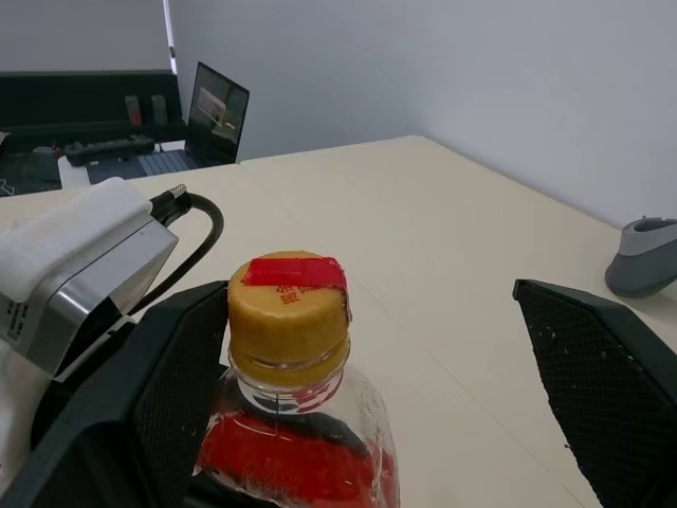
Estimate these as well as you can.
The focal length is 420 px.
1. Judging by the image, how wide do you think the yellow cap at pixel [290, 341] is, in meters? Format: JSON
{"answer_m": 0.026}
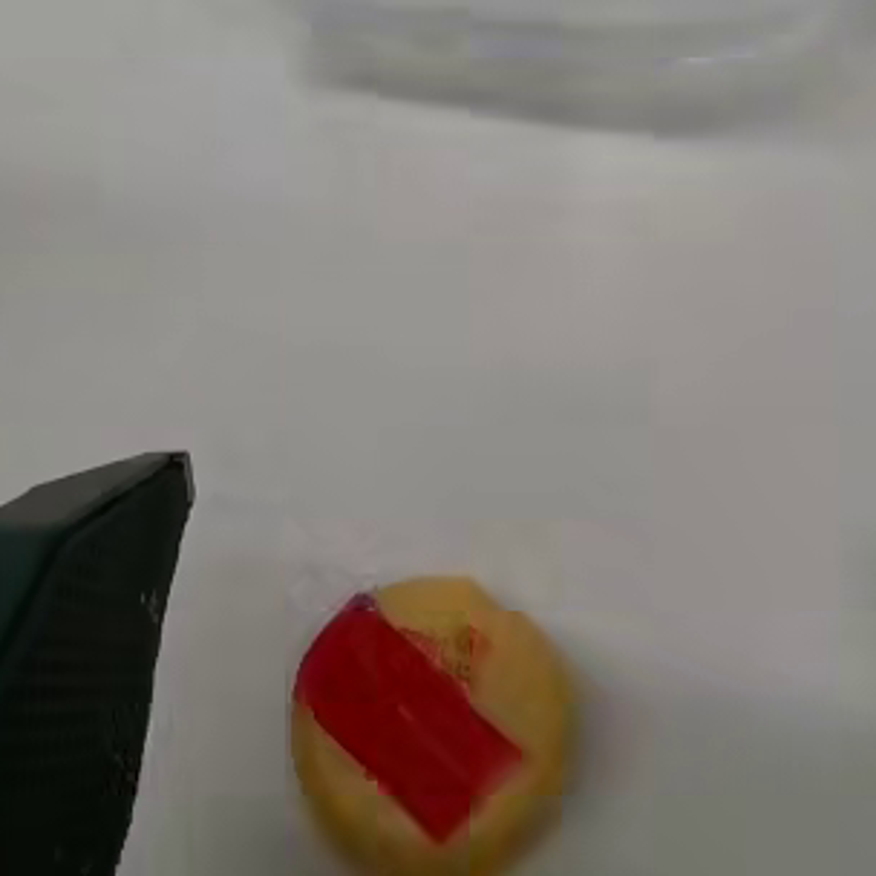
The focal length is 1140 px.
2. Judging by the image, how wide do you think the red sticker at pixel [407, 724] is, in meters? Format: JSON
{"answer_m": 0.011}
